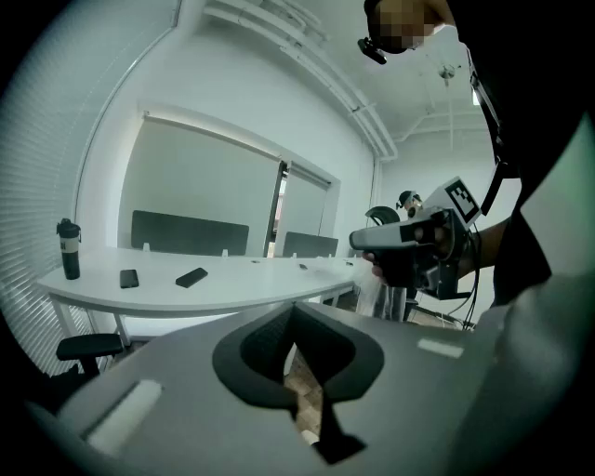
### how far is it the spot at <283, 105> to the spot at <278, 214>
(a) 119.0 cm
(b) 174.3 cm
a

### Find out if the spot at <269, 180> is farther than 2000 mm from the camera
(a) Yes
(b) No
b

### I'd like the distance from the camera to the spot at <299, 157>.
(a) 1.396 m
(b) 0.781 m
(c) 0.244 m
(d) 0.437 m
a

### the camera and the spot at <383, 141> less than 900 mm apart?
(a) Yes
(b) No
b

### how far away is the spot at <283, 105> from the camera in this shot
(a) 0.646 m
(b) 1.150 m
b

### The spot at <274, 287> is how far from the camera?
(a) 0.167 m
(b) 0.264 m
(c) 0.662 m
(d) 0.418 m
c

